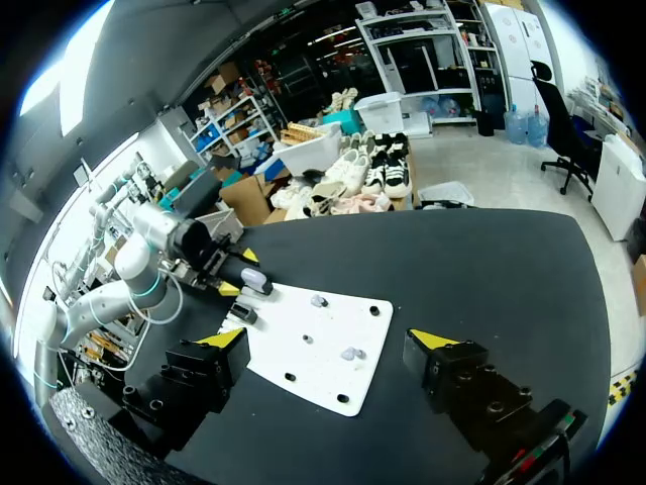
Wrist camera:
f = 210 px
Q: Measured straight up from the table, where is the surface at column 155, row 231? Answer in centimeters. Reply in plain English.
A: It's 20.9 centimetres up.
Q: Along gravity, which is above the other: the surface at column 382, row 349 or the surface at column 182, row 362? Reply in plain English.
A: The surface at column 182, row 362 is higher.
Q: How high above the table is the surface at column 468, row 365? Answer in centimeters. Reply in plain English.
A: It's 17.9 centimetres up.
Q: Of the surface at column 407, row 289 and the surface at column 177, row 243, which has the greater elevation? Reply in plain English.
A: The surface at column 177, row 243 is higher.
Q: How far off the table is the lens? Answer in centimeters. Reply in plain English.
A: It's 26.5 centimetres up.
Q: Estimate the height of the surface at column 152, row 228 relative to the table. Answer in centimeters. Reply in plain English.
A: It's 21.6 centimetres up.
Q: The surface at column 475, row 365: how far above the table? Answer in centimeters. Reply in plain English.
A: It's 17.7 centimetres up.
